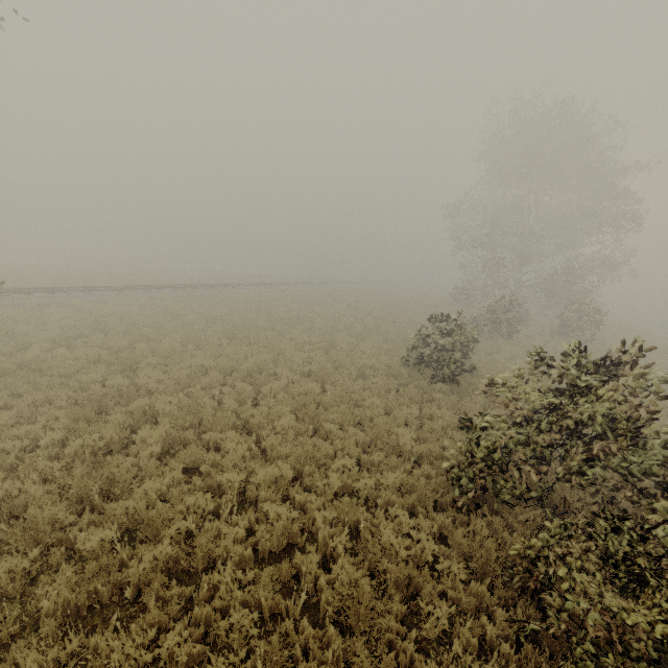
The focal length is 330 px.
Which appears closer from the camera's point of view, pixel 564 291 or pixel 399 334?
pixel 399 334

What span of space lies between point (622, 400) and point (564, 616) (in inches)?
114

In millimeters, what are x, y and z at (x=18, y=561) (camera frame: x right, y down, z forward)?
(-4538, 3263, 4801)

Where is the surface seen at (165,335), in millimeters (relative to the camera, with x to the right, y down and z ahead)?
(-8193, 76, 16234)

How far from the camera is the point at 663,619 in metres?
3.21

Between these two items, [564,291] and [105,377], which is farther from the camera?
[564,291]

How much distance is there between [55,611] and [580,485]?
26.0ft

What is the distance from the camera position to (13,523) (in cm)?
518

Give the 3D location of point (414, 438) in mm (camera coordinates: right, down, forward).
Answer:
(2121, 2751, 8758)

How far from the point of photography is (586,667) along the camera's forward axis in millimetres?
3271

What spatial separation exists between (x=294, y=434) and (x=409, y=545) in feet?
13.7

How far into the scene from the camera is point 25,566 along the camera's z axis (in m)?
4.39

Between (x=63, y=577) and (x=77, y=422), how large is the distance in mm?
4464

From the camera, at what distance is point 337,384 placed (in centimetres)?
1210

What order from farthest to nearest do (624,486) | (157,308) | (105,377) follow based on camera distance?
(157,308), (105,377), (624,486)

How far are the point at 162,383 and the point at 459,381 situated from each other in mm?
10746

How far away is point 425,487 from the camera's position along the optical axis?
21.8ft

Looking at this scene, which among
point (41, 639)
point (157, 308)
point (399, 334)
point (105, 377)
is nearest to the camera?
point (41, 639)

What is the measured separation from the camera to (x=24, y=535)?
16.0ft

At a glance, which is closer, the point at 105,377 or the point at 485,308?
the point at 105,377

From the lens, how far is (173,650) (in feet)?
12.4
